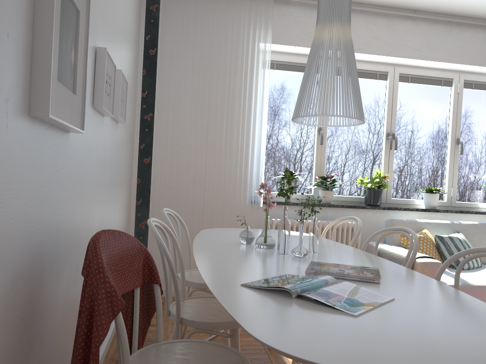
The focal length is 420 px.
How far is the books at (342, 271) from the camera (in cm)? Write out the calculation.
Edge pixels: (307, 267), (380, 276)
Actual span ≈ 28.6 cm
Span in pixels = sqrt((380 - 307)^2 + (276 - 267)^2) = 74 px
Depth = focal length * actual span / span in pixels = 420 * 28.6 / 74 = 162.3 cm
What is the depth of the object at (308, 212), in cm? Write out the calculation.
Edge pixels: (317, 196), (311, 252)
Actual span ≈ 28.9 cm
Span in pixels = sqrt((317 - 311)^2 + (252 - 196)^2) = 56 px
Depth = focal length * actual span / span in pixels = 420 * 28.9 / 56 = 216.8 cm
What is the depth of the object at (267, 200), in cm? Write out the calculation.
Edge pixels: (267, 182), (264, 248)
Actual span ≈ 34.7 cm
Span in pixels = sqrt((267 - 264)^2 + (248 - 182)^2) = 66 px
Depth = focal length * actual span / span in pixels = 420 * 34.7 / 66 = 220.8 cm
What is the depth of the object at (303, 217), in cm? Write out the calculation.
Edge pixels: (302, 193), (300, 256)
Actual span ≈ 30.0 cm
Span in pixels = sqrt((302 - 300)^2 + (256 - 193)^2) = 63 px
Depth = focal length * actual span / span in pixels = 420 * 30.0 / 63 = 200.0 cm
